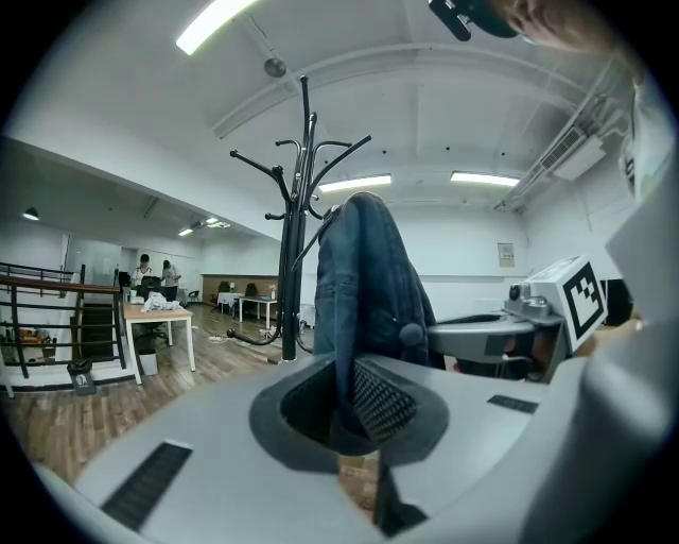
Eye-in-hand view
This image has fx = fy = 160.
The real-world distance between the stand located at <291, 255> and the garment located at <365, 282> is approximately 1 foot.
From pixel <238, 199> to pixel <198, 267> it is 15 feet.
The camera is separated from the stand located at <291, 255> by 1 foot.
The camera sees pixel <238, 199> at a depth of 8 feet.
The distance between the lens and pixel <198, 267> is 16 feet.
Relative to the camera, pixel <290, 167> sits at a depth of 9 feet.
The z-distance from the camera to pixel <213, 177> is 6 feet.
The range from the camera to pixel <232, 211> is 8 feet.
